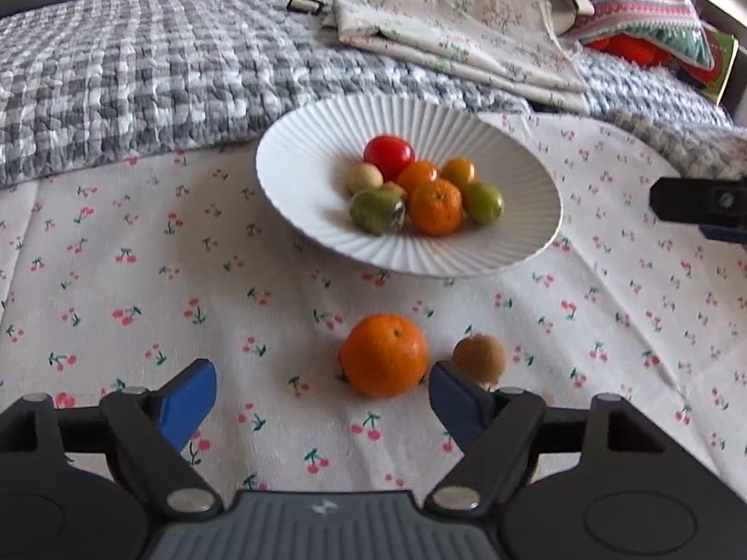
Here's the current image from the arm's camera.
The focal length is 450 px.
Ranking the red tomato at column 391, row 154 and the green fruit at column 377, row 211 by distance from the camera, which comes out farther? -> the red tomato
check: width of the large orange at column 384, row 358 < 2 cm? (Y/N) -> N
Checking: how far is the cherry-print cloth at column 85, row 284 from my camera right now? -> 26 cm
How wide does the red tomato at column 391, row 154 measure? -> 3 cm
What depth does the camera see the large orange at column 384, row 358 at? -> 21 cm
